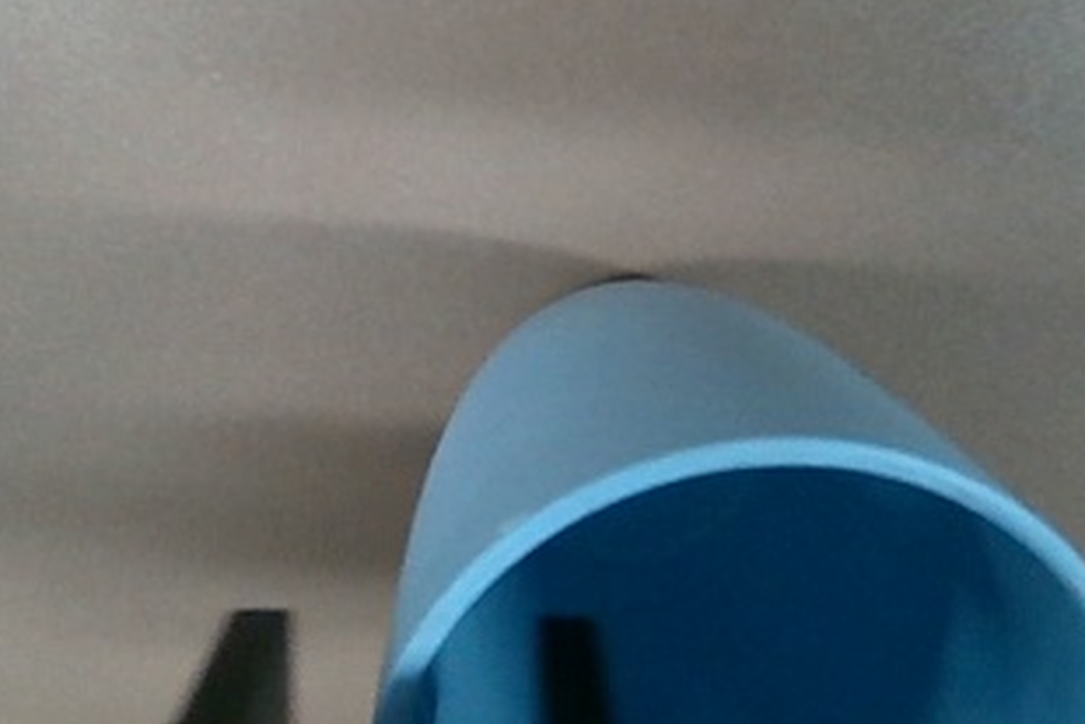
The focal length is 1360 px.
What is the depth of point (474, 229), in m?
0.226
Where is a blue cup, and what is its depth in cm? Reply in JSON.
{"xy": [827, 603], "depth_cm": 20.7}
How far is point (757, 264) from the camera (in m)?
0.230
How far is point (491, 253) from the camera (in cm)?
22.8
